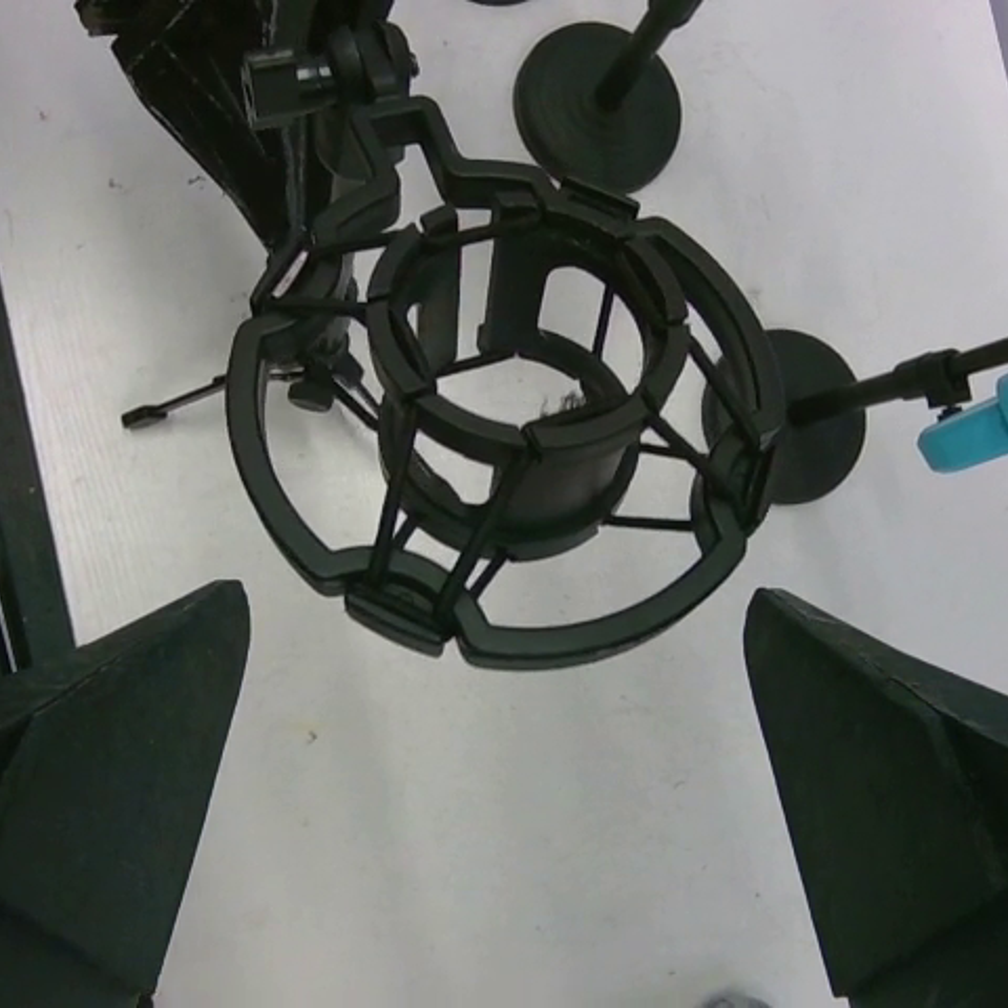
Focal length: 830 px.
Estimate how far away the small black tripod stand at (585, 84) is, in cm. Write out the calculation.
Actual size ~ 10.5 cm
Opposite edges: (520, 74), (680, 99)
Apparent size = sqrt((680 - 520)**2 + (99 - 74)**2) = 162 px
Depth = focal length * actual size / apparent size = 830 * 10.5 / 162 = 53.8 cm
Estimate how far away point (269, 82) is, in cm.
16.8
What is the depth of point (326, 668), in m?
0.461
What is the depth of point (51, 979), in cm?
8.6
